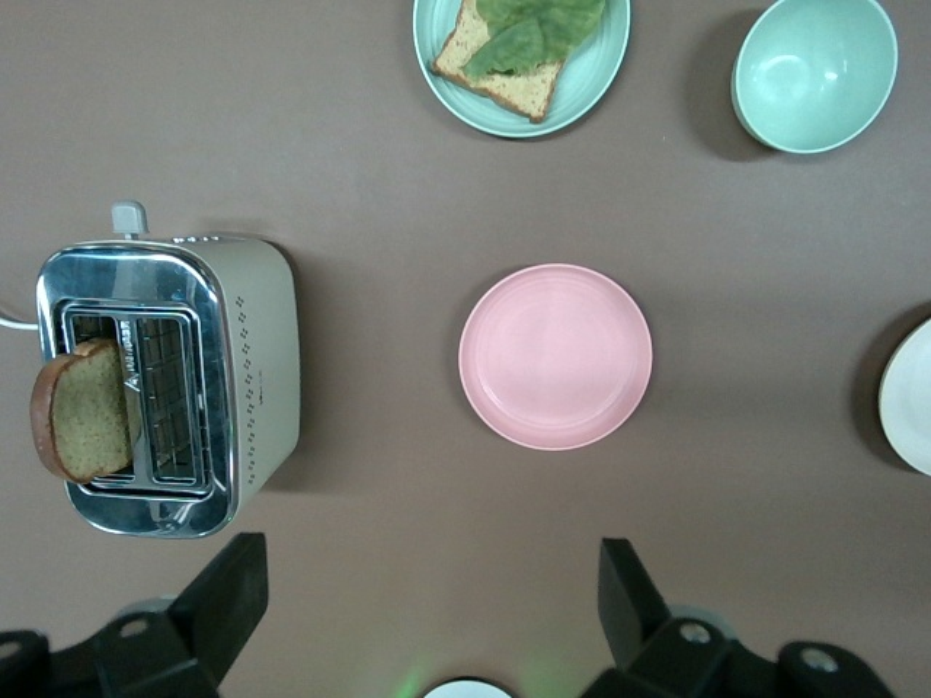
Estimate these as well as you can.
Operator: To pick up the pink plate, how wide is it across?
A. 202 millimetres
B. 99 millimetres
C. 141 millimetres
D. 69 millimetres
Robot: A
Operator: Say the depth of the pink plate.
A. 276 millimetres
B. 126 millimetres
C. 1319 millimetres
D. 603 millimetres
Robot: D
